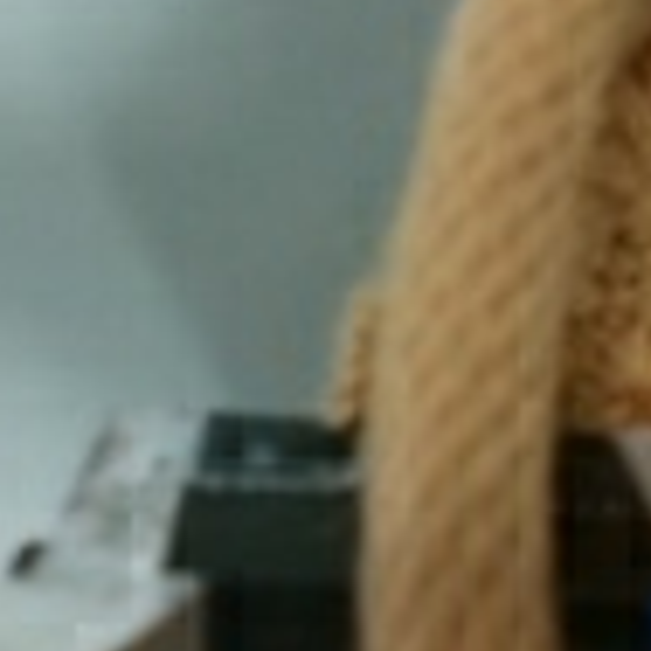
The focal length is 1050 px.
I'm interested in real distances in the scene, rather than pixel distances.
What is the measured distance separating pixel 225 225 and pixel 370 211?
0.048 ft

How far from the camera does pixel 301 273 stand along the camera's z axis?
10.6cm

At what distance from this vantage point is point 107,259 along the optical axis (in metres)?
0.107

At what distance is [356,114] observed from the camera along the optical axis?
0.102 metres

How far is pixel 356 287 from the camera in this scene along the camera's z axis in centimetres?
10.6

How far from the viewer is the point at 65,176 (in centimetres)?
10.5

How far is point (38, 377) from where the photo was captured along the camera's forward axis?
0.112 metres

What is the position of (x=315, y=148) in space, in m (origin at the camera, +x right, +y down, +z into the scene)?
(-0.001, -0.017, 0.103)

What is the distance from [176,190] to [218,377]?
0.020 m

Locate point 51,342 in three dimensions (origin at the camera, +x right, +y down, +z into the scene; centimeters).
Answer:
(-2.8, 0.2, 11.0)

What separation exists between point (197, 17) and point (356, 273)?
0.029 metres

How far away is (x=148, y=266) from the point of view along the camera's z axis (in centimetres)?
10.7

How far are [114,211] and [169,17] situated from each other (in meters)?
0.019

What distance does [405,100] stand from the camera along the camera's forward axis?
10.2 centimetres

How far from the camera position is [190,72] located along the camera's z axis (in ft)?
0.335

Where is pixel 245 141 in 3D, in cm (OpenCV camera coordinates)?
(-0.8, -1.8, 10.3)
